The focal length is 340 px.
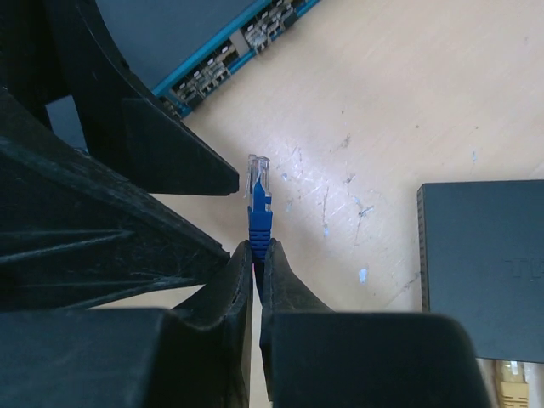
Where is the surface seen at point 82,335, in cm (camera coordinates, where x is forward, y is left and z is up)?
(3.3, 1.9, -1.3)

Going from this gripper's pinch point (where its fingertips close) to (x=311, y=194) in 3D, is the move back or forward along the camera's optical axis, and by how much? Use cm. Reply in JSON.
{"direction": "forward", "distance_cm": 9.4}

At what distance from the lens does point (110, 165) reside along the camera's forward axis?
0.564 ft

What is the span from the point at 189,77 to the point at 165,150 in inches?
4.27

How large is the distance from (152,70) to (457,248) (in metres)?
0.24

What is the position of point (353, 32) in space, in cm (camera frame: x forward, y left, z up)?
(25.6, -6.1, 13.4)

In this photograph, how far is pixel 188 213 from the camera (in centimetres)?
26.6

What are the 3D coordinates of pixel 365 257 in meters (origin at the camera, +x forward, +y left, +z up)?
(0.226, -0.062, -0.035)

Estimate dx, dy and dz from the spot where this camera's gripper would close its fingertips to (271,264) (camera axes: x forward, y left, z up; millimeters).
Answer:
(-37, -4, 0)

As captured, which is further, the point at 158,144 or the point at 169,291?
the point at 169,291

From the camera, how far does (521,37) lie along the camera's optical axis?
0.733ft

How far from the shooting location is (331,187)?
0.24m

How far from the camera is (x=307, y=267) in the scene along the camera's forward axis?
0.23 m

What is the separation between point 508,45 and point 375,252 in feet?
0.55

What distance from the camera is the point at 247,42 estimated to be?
25.8 centimetres

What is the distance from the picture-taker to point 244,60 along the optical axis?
0.27 metres

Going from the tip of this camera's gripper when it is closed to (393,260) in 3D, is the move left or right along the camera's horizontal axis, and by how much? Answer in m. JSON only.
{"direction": "right", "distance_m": 0.084}

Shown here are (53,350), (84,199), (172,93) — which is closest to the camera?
(53,350)

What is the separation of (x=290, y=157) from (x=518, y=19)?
0.592 ft

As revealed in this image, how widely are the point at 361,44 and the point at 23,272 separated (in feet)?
0.83

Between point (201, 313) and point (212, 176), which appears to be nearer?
point (201, 313)

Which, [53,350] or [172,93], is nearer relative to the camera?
[53,350]

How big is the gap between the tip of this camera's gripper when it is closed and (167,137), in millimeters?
73

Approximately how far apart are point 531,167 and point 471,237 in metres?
0.07

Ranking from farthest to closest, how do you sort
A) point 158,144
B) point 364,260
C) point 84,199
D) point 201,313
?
point 364,260 > point 158,144 > point 84,199 > point 201,313

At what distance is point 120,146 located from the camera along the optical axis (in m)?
0.17

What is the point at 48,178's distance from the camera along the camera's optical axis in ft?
0.29
